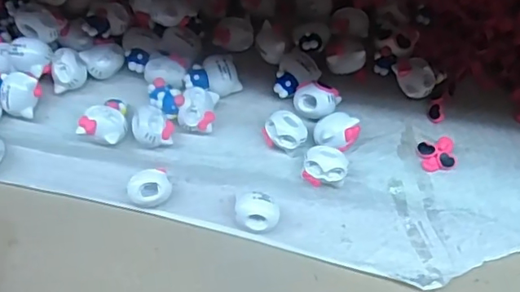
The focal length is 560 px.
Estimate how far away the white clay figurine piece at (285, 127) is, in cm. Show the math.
Edge pixels: (262, 131), (308, 131)
Real size ≈ 2.7 cm
Size in pixels = 308 - 262 = 46 px
Distance from the camera = focal length × real size / size in pixels = 560 × 2.7 / 46 = 32.9 cm
